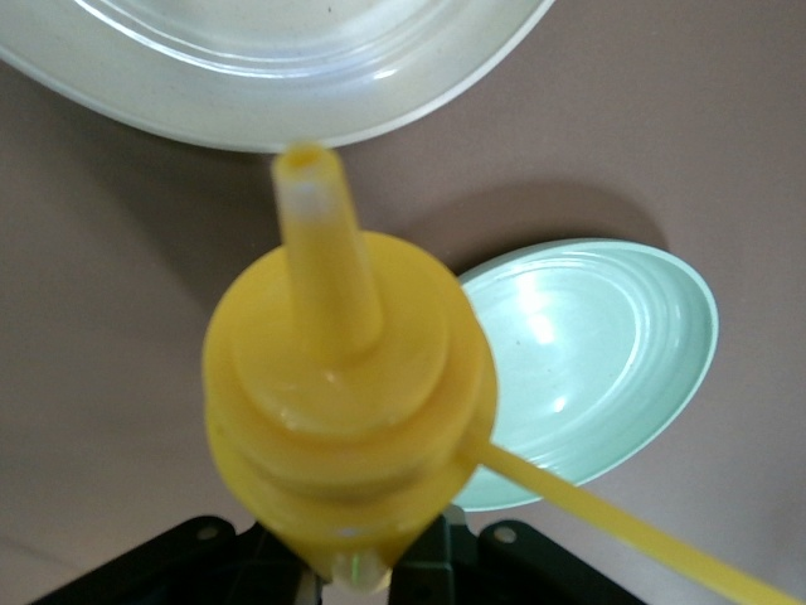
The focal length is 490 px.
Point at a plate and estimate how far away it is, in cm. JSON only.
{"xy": [236, 74], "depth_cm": 15.2}
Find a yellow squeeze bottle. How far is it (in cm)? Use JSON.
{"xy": [350, 374], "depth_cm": 10.6}
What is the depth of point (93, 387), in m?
0.225
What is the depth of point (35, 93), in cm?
15.3
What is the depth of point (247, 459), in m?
0.091
